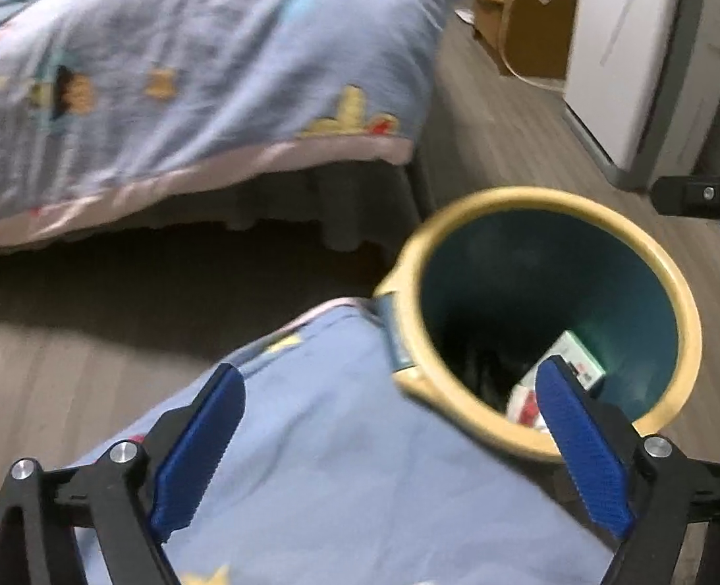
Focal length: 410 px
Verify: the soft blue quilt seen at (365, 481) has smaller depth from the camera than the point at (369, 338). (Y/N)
Y
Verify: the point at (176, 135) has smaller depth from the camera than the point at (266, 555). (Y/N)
N
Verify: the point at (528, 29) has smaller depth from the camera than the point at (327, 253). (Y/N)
N
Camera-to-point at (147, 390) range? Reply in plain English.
Estimated at 548 millimetres.
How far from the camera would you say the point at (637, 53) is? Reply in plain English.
I'd say 564 millimetres.
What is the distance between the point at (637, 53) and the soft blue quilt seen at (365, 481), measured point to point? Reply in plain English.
Roughly 871 millimetres in a straight line.
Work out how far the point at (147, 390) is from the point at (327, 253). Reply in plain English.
About 378 millimetres, straight-line.
